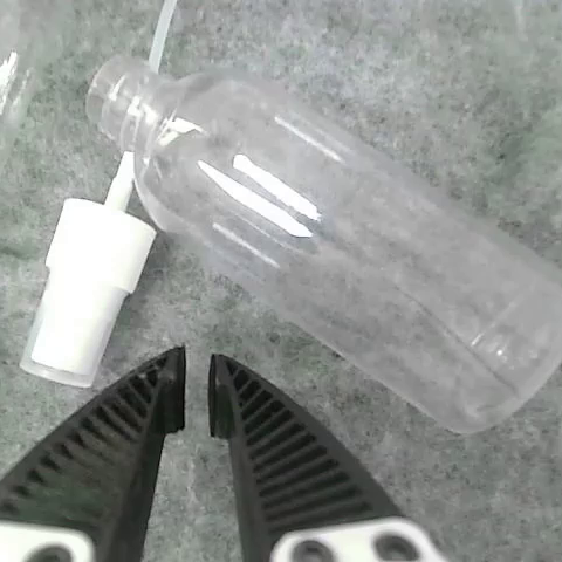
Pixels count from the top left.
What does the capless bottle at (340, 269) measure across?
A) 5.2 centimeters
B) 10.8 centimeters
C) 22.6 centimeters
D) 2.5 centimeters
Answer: A
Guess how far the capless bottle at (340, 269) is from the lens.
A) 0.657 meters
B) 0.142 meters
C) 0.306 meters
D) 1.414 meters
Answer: B
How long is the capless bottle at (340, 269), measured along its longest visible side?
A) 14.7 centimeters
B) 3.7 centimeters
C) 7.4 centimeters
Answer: A
